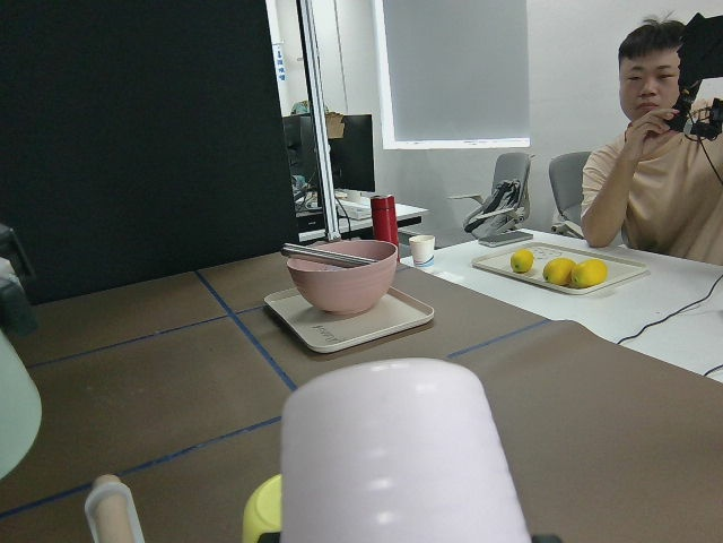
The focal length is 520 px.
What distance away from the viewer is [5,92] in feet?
3.638

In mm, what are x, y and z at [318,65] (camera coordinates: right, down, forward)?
(-124, -565, 1443)

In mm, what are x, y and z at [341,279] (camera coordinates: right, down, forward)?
(-34, 16, 840)

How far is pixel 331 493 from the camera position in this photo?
111 mm

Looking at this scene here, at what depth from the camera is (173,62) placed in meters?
1.253

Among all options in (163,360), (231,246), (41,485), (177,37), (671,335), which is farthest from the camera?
(231,246)

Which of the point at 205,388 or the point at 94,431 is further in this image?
the point at 205,388

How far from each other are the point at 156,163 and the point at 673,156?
1.375 m

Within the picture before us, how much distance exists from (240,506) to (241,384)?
0.247 meters

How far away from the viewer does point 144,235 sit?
1.288 meters

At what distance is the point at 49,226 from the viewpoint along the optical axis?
3.911 feet

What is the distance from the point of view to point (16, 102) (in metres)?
1.122

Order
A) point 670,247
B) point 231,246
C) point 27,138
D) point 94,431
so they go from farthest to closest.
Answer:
point 670,247, point 231,246, point 27,138, point 94,431

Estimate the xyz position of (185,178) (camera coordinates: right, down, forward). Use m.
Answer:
(-0.445, -0.230, 1.312)

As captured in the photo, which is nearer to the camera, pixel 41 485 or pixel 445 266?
pixel 41 485

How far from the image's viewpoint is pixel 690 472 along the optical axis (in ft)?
1.505

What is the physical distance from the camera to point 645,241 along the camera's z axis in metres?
1.532

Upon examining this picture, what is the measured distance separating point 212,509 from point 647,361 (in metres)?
0.532

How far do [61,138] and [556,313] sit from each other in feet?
3.771

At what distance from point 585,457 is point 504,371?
0.595ft

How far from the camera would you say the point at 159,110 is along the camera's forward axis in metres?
1.258

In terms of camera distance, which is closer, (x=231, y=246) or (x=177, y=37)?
(x=177, y=37)

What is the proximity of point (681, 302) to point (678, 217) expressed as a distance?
0.499 m
